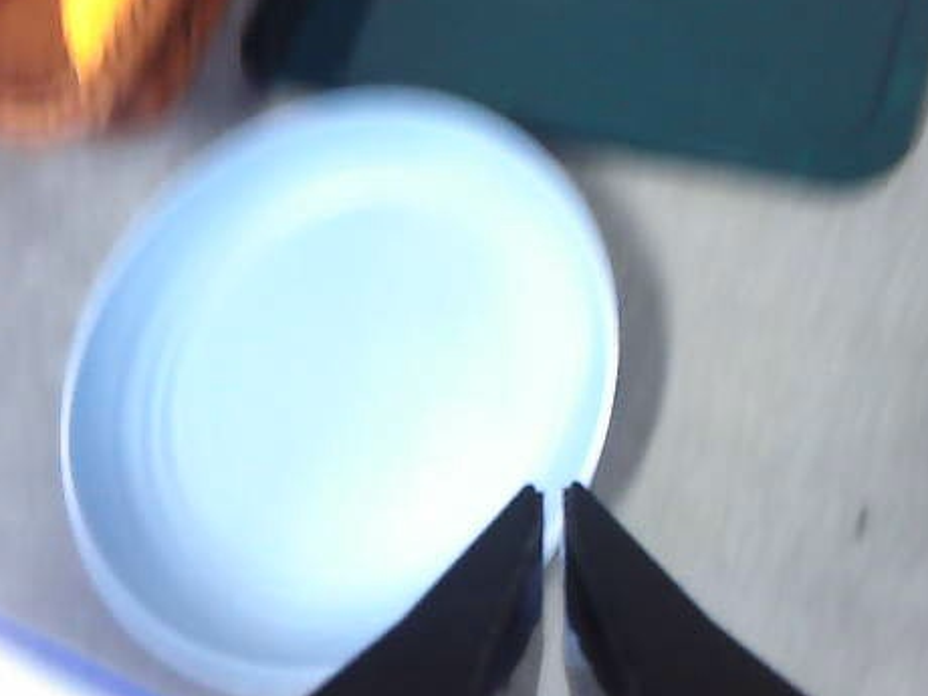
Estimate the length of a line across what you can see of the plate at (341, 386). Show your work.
Actual span ≈ 20.2 cm
Edge pixels: (79, 550), (575, 190)
Span in the image = sqrt((575 - 79)^2 + (550 - 190)^2) = 613 px
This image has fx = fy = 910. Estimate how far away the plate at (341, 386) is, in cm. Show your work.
Distance from the camera = focal length * actual span / span in the image = 910 * 20.2 / 613 = 30.0 cm
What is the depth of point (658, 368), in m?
0.29
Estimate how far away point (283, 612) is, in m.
0.29
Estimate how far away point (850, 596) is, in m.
0.26
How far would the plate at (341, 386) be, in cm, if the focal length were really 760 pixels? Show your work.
Distance from the camera = focal length * actual span / span in the image = 760 * 20.2 / 613 = 25.0 cm
